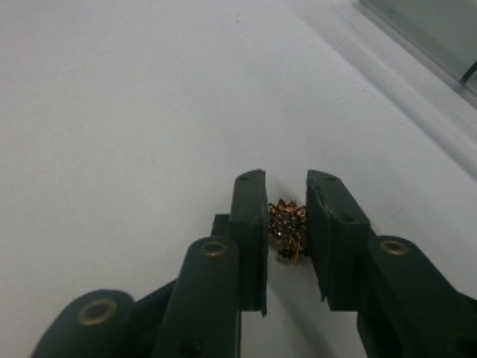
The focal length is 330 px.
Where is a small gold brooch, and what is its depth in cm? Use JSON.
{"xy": [286, 225], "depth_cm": 9.1}
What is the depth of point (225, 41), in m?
0.145
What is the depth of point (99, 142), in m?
0.128
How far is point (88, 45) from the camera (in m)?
0.147
